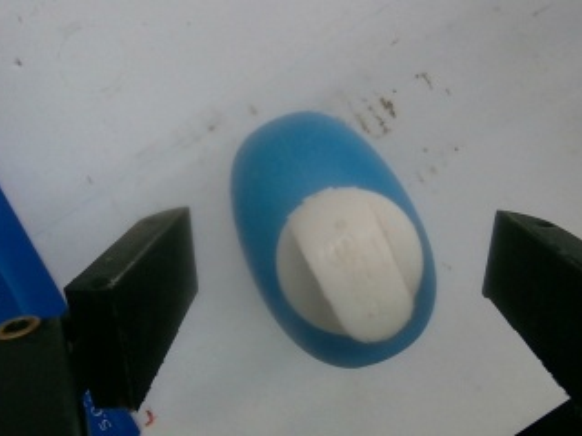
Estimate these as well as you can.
Camera distance of the spot at pixel x=544, y=118, in inches?
=> approximately 10.7 inches
how far the spot at pixel x=417, y=258 from the spot at pixel x=297, y=297
Measure in inches.
=> approximately 1.1 inches
The spot at pixel x=297, y=297 vs the spot at pixel x=75, y=257, which is nearer the lens?
=> the spot at pixel x=297, y=297
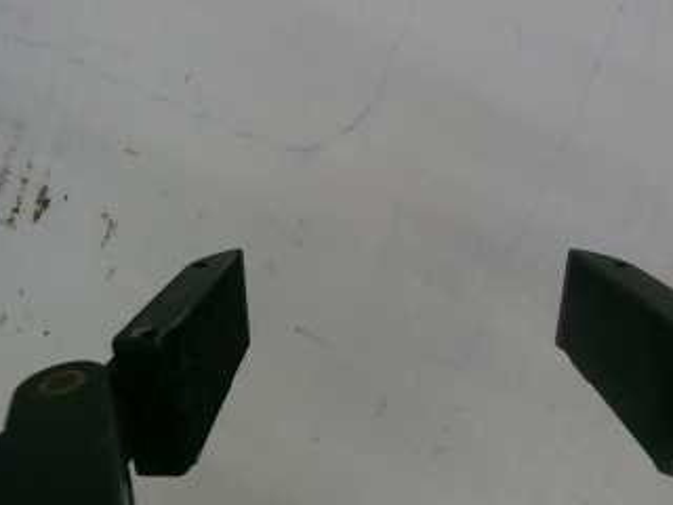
Camera distance of the spot at pixel x=602, y=428, in inches?
=> approximately 6.3 inches
how far the spot at pixel x=34, y=95 from the spot at pixel x=85, y=339
Measure in inches.
=> approximately 4.2 inches
